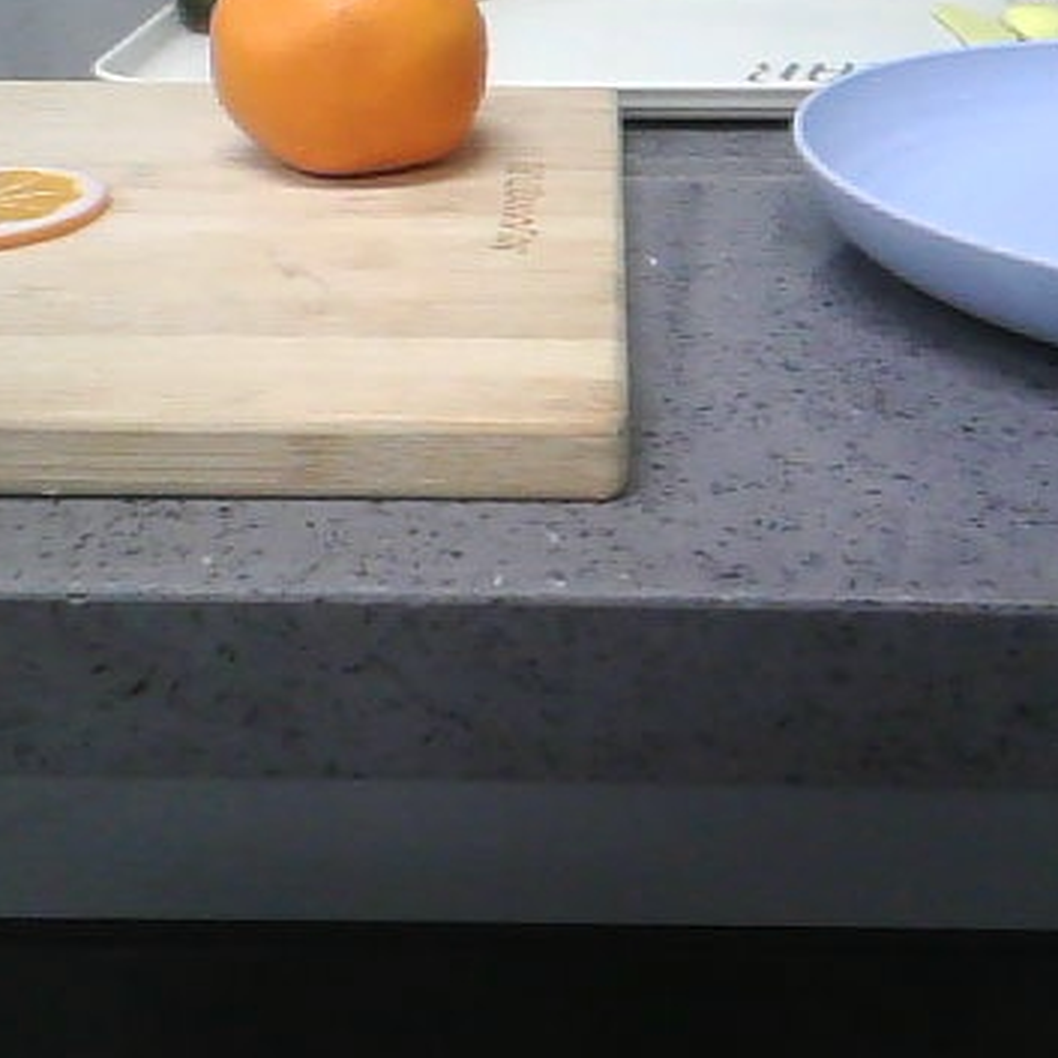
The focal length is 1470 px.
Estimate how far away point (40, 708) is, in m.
0.255
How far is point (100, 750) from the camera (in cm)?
25.9
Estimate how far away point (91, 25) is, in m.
0.871
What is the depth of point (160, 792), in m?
0.287
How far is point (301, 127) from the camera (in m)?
0.373
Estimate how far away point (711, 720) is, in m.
0.253
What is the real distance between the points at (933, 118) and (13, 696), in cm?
31.5
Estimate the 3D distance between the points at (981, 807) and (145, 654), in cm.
15.9
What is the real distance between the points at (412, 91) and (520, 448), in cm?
14.0
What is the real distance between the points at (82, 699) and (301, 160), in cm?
16.7
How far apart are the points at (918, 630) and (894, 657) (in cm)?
0.6
